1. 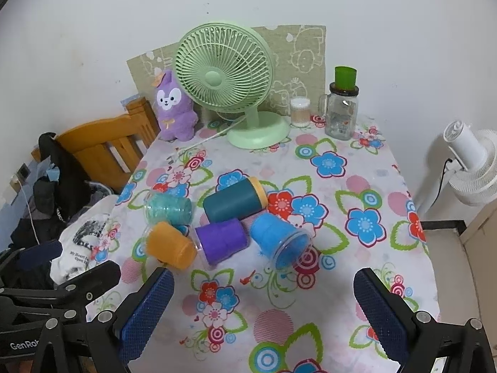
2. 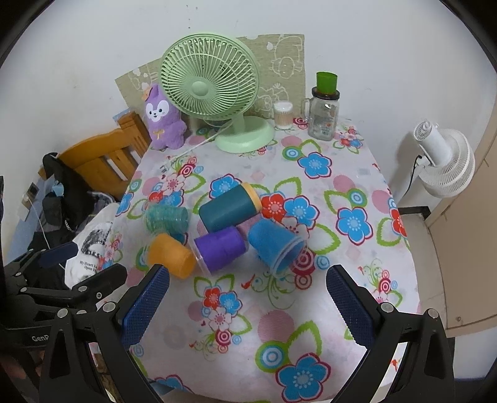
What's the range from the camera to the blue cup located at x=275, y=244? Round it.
27 cm

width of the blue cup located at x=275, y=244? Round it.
6 cm

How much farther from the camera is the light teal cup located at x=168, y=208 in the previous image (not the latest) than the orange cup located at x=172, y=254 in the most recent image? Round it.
8 cm

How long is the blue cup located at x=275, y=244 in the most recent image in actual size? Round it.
9 cm

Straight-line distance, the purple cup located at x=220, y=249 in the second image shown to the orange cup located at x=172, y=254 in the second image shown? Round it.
9 cm

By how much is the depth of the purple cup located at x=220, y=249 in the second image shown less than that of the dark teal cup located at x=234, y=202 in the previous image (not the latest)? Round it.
9 cm

